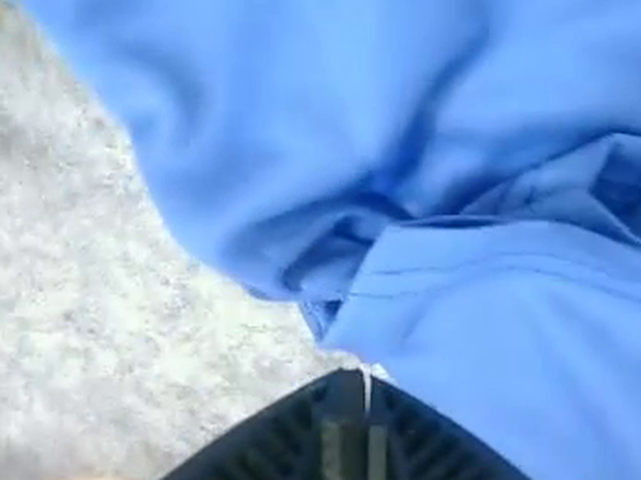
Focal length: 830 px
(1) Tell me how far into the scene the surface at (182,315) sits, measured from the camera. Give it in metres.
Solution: 0.210
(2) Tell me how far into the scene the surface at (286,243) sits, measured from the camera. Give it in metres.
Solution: 0.172
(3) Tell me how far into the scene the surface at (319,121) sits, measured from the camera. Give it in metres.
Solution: 0.162
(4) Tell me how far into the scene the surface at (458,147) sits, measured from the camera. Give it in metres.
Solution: 0.167
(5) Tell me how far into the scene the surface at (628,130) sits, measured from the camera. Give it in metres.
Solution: 0.160
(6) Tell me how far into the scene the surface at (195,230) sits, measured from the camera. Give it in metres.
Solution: 0.169
